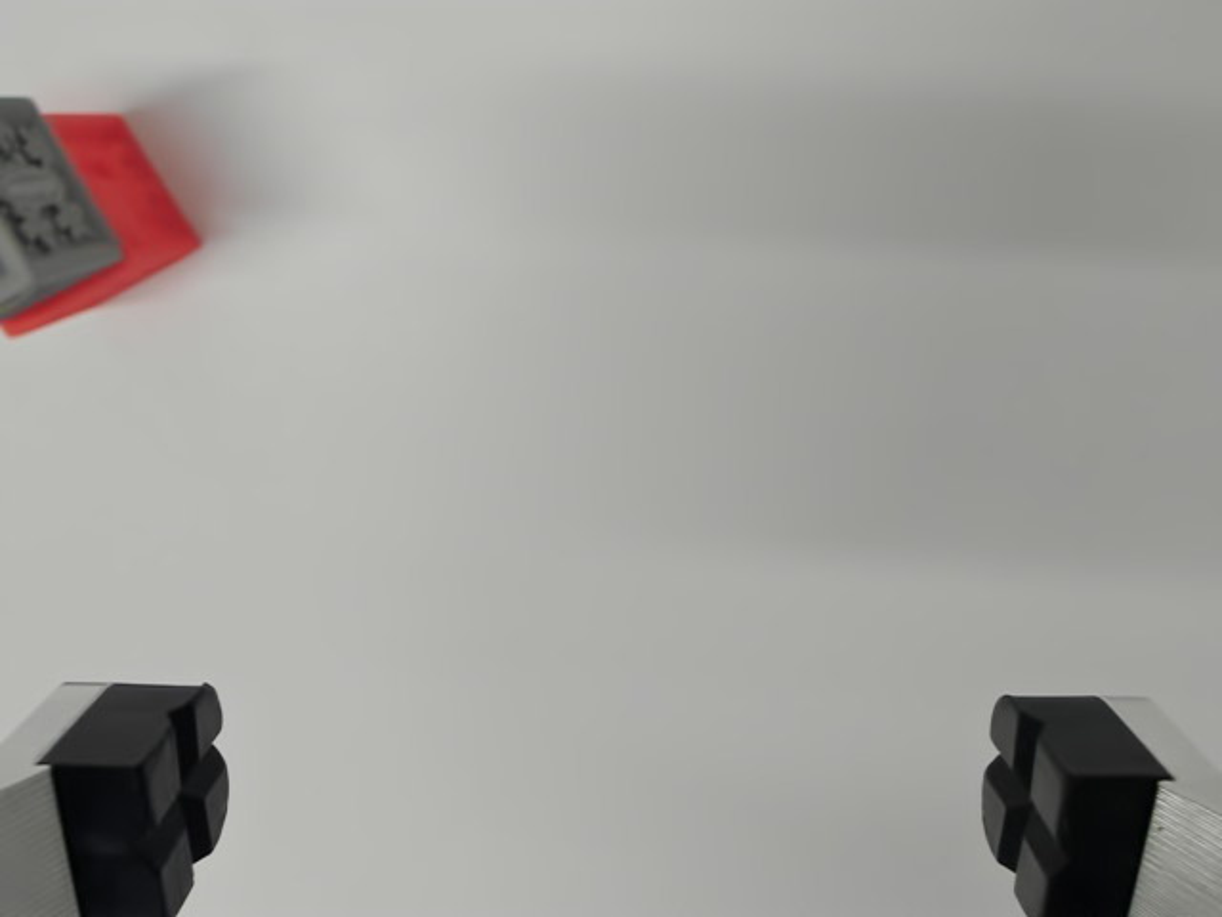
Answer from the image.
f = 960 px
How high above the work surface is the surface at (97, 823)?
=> 293 millimeters.
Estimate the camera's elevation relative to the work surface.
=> 371 millimeters.
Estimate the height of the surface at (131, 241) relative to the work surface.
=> 44 millimeters.
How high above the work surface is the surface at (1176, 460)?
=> 0 millimeters.
